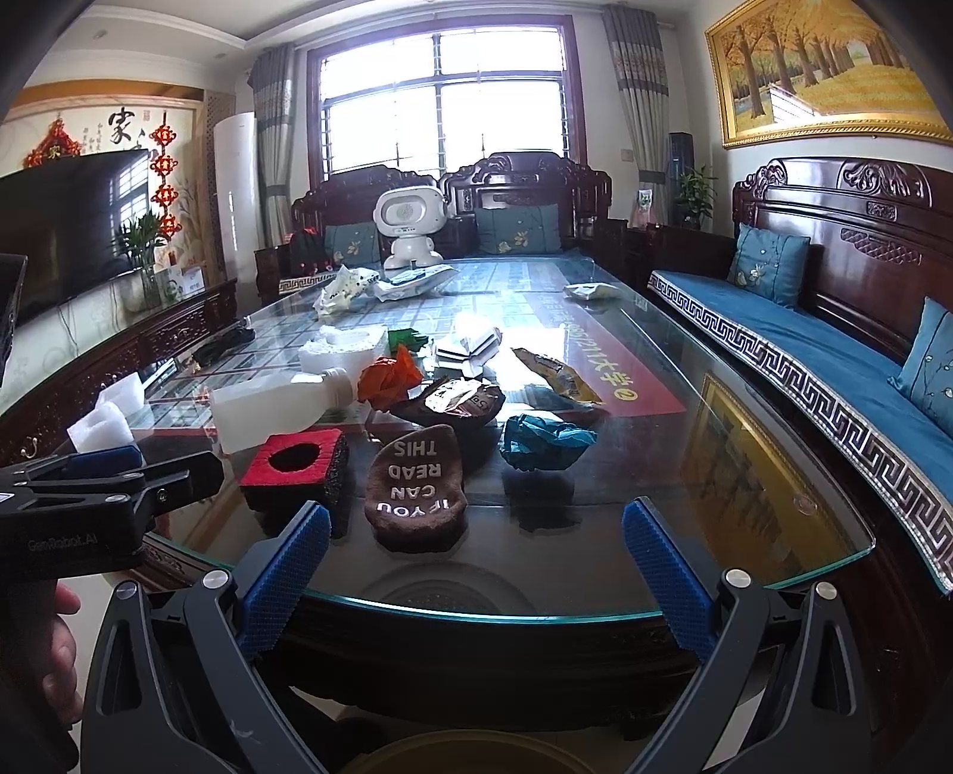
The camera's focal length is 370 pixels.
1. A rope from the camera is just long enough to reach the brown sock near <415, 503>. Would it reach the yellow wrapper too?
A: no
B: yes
A
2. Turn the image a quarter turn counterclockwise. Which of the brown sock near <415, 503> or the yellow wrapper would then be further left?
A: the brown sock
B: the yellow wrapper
B
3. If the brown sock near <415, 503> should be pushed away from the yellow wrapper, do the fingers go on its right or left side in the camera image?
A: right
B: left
A
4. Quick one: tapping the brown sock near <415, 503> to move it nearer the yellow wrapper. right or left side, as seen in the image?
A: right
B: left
B
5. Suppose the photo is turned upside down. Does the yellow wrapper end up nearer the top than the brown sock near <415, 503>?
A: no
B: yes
A
